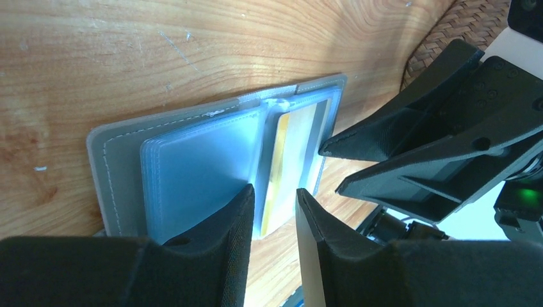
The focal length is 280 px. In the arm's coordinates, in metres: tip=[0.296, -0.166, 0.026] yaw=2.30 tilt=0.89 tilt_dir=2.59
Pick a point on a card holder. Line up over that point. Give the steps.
Card holder: pixel (260, 129)
Going straight down, the gripper lands at: (264, 184)
Gap right in the picture ≈ 0.001 m
Gap up in the picture ≈ 0.034 m
Picture right, in the arm's axes = (cos(yaw), sin(yaw)) = (cos(2.30), sin(2.30)) = (-0.666, 0.746)
Picture up, in the arm's axes = (-sin(yaw), cos(yaw)) = (-0.746, -0.666)
Move = gap right * picture right + gap up * picture up = 0.001 * (-0.666, 0.746) + 0.034 * (-0.746, -0.666) = (-0.026, -0.022) m
New position = tip + move = (0.296, -0.166) + (-0.026, -0.022) = (0.270, -0.188) m
Distance to move = sqrt((-0.026)^2 + (-0.022)^2) = 0.034 m
Lined up already (within 0.02 m)? 0.034 >= 0.02, so no
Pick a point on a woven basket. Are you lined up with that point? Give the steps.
Woven basket: pixel (472, 22)
Going straight down, the gripper lands at: (264, 184)
Gap right in the picture ≈ 0.297 m
Gap up in the picture ≈ 0.044 m
Picture right, in the arm's axes = (cos(yaw), sin(yaw)) = (cos(2.30), sin(2.30)) = (-0.666, 0.746)
Picture up, in the arm's axes = (-sin(yaw), cos(yaw)) = (-0.746, -0.666)
Move = gap right * picture right + gap up * picture up = 0.297 * (-0.666, 0.746) + 0.044 * (-0.746, -0.666) = (-0.231, 0.192) m
New position = tip + move = (0.296, -0.166) + (-0.231, 0.192) = (0.065, 0.026) m
Distance to move = sqrt((-0.231)^2 + 0.192^2) = 0.300 m
Lined up (within 0.02 m)? 0.300 >= 0.02, so no
